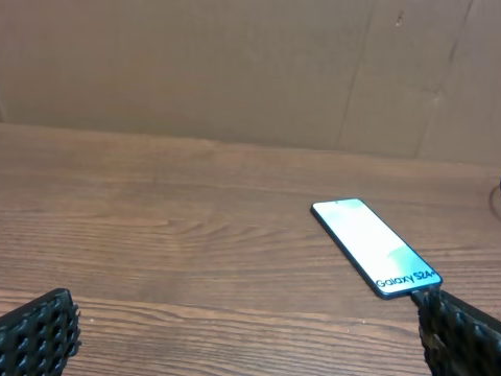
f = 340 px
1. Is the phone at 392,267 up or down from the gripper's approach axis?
down
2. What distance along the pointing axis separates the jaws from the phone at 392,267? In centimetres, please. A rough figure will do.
approx. 21 cm
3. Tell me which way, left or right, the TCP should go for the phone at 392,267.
right
